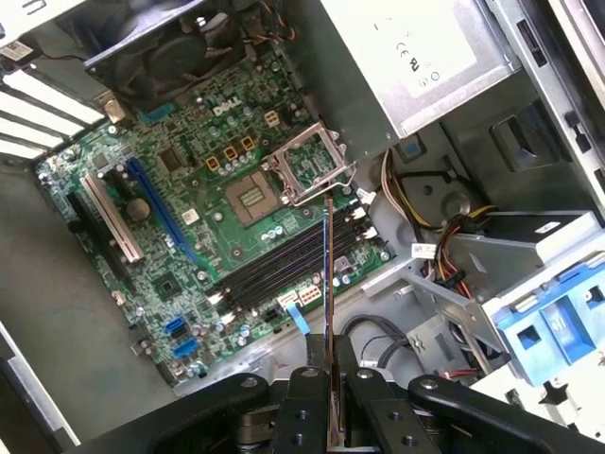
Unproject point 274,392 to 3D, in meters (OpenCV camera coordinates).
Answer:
(-0.009, 0.049, 0.112)

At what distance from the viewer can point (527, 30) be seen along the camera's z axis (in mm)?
201

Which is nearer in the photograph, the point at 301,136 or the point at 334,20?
the point at 334,20

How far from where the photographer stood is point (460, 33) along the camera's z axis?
0.209 meters

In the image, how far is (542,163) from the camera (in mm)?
216

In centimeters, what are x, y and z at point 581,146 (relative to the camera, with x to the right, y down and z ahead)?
(15.5, -4.8, 20.6)

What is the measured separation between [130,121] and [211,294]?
16.9cm

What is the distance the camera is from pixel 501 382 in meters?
0.216

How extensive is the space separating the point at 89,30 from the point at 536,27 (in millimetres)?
244

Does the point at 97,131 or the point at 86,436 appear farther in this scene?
the point at 97,131

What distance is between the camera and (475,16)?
0.686 feet

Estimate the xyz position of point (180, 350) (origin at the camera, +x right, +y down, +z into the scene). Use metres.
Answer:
(-0.115, 0.111, 0.348)

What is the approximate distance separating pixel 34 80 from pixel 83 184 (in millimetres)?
107

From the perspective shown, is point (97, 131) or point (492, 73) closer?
point (492, 73)

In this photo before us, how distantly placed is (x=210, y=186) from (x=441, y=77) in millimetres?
217

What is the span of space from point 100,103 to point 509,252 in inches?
13.16

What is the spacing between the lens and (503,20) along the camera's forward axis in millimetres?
201

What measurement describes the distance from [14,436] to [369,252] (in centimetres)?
28.1

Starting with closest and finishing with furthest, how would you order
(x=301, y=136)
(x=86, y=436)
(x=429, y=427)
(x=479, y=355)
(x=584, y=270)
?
1. (x=429, y=427)
2. (x=584, y=270)
3. (x=86, y=436)
4. (x=479, y=355)
5. (x=301, y=136)

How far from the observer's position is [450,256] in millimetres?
347

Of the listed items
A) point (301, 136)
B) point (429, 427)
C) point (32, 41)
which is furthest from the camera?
point (301, 136)

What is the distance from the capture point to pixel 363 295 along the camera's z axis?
0.372 meters

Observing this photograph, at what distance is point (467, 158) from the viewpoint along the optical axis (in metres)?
0.352
